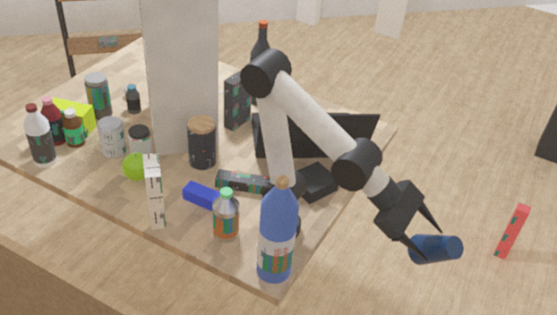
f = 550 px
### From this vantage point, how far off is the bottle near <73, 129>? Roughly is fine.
1.7 metres

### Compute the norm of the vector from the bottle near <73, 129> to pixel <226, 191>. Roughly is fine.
0.6 metres

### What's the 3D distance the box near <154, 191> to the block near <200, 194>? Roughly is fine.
0.2 metres

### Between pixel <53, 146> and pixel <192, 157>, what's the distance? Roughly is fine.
0.4 metres

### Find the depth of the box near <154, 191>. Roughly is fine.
1.4 metres

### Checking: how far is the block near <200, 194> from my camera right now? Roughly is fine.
1.5 metres

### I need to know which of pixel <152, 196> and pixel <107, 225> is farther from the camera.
Pixel <107, 225>

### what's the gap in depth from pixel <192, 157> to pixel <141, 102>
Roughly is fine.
0.3 metres

